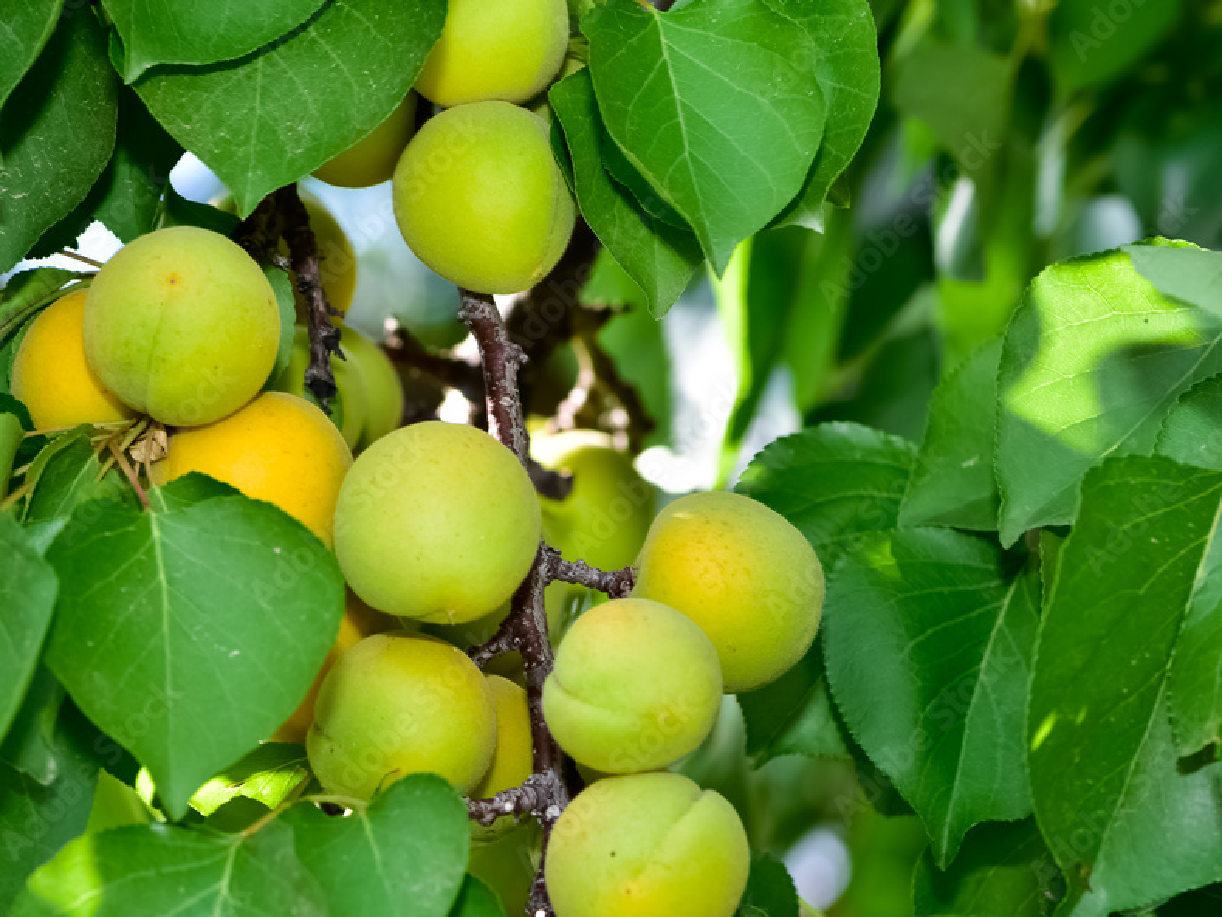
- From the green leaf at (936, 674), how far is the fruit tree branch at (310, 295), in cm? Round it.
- 16 centimeters.
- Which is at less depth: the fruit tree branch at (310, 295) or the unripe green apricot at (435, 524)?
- The unripe green apricot.
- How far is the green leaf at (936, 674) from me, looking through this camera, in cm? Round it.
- 41 centimeters.
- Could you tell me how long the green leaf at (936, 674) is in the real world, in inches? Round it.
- 3 inches.
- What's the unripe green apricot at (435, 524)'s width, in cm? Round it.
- 4 centimeters.
